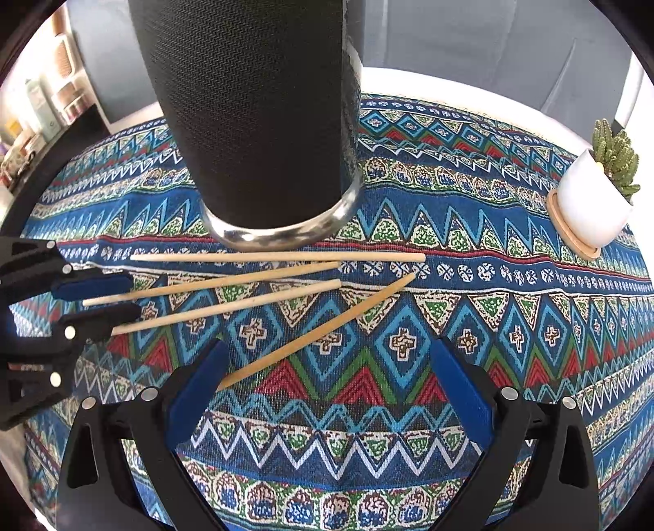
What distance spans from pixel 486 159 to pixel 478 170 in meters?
0.03

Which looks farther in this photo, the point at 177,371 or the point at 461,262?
the point at 461,262

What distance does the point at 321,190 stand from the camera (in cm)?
12.4

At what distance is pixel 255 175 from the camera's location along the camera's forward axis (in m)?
0.10

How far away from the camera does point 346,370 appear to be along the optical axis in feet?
0.36

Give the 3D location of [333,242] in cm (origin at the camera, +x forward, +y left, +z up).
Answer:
(14.4, -0.4, 1.7)

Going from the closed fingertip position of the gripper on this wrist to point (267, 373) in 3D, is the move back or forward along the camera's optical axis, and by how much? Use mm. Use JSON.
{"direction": "back", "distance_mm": 20}

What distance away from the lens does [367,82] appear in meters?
0.32

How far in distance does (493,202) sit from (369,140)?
0.12 metres

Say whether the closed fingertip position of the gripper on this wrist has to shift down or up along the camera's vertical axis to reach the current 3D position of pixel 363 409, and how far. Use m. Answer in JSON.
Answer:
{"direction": "down", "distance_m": 0.026}

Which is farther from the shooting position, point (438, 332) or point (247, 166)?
point (438, 332)

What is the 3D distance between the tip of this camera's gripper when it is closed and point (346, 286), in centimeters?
3.1

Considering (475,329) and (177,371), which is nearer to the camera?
(177,371)

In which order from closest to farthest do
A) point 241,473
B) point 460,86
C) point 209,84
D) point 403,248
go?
point 209,84
point 241,473
point 403,248
point 460,86

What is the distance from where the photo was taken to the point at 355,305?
4.94 inches

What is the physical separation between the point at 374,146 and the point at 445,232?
0.09m

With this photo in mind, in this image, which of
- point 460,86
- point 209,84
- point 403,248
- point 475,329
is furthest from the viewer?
point 460,86

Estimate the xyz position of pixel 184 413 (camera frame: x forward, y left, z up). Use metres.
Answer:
(0.066, 0.048, -0.048)

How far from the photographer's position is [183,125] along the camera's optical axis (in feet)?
0.25

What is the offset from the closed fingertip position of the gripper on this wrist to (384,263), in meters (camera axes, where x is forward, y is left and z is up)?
(0.007, -0.031, 0.041)

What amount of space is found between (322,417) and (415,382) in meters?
0.05

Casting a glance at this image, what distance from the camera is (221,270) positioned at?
0.14 m

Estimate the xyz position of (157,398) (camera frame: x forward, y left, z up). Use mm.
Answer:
(62, 57, -42)

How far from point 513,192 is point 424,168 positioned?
88mm

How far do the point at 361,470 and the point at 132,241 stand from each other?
210 mm

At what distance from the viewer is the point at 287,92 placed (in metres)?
0.07

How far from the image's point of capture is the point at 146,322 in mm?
119
